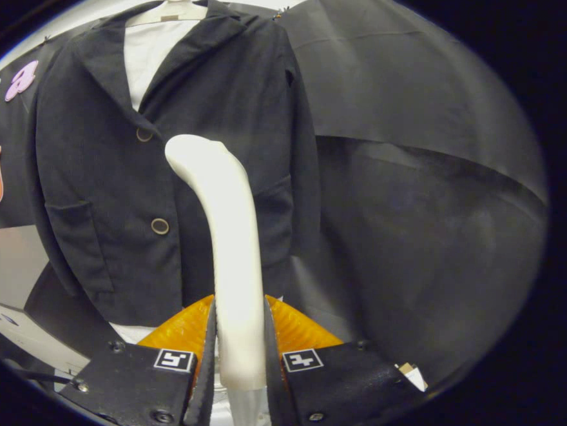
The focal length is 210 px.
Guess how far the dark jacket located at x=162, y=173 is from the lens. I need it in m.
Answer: 0.186 meters
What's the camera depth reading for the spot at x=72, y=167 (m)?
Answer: 0.125 meters
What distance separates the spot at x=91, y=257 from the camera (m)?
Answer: 0.163 meters
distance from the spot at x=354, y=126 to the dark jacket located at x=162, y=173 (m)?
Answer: 0.458 meters
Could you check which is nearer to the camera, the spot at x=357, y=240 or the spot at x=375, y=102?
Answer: the spot at x=375, y=102
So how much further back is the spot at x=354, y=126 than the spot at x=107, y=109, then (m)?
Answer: 0.329 meters
